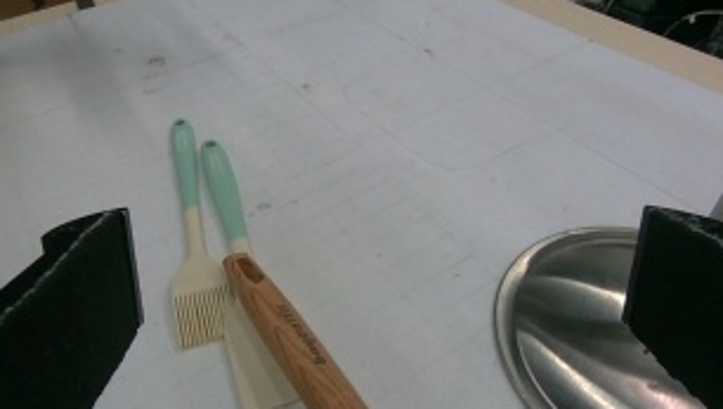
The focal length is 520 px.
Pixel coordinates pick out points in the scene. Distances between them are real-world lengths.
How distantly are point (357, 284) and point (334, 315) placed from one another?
2.3 cm

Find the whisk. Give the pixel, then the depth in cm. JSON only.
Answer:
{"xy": [298, 353], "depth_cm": 22.2}

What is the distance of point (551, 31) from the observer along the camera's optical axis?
19.23 inches

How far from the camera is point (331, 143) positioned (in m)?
0.373

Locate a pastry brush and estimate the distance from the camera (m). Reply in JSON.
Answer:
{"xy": [192, 242], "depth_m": 0.299}

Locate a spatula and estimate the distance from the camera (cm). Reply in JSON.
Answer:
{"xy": [232, 242], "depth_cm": 30.0}

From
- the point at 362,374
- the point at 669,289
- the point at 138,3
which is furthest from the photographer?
the point at 138,3

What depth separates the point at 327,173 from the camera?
0.349 meters

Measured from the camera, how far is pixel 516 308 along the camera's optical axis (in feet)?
0.871

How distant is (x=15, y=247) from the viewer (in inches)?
12.02

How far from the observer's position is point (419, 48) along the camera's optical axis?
1.550ft

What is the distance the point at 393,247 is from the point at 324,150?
0.103 metres

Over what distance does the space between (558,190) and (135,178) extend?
28.3 centimetres

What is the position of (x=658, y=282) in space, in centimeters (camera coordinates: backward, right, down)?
(-9.0, 5.0, 1.3)

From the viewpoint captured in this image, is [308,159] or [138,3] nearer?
[308,159]

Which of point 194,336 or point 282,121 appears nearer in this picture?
point 194,336

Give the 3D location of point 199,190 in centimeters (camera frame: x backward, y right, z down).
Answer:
(-33.9, -10.9, -1.0)

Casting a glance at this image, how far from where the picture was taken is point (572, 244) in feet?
0.974

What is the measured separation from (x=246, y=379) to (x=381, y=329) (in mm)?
70

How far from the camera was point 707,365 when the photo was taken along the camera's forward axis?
8.0 centimetres
